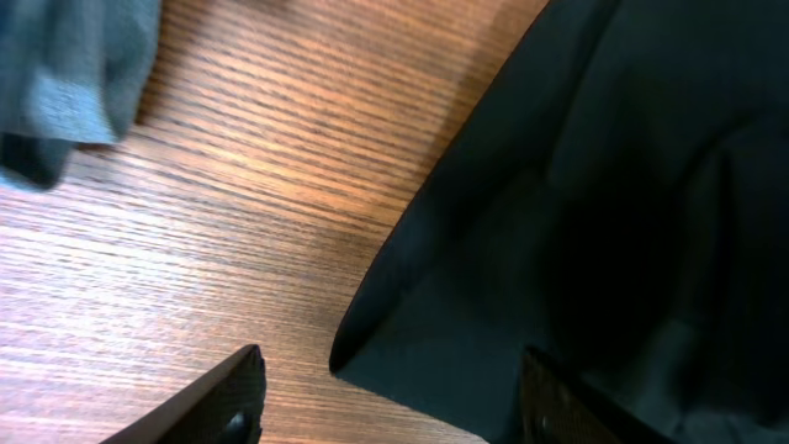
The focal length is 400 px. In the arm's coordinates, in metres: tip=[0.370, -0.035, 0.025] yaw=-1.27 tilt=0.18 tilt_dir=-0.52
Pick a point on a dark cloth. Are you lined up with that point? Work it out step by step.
Dark cloth: pixel (587, 244)
Going straight down, the gripper lands at: (377, 290)
Error right in the image ≈ 0.072 m
Error up in the image ≈ 0.012 m
Image right, in the arm's axes = (cos(yaw), sin(yaw)) = (cos(-1.27), sin(-1.27)) = (0.296, -0.955)
Image up, in the arm's axes = (-sin(yaw), cos(yaw)) = (0.955, 0.296)
Move = error right × image right + error up × image up = 0.072 × (0.296, -0.955) + 0.012 × (0.955, 0.296) = (0.033, -0.065) m
Goal = tip + move = (0.370, -0.035) + (0.033, -0.065) = (0.403, -0.100) m
Length of the move = √(0.033² + (-0.065)²) = 0.073 m
Lined up (within 0.02 m)? 0.073 ≥ 0.02, so no
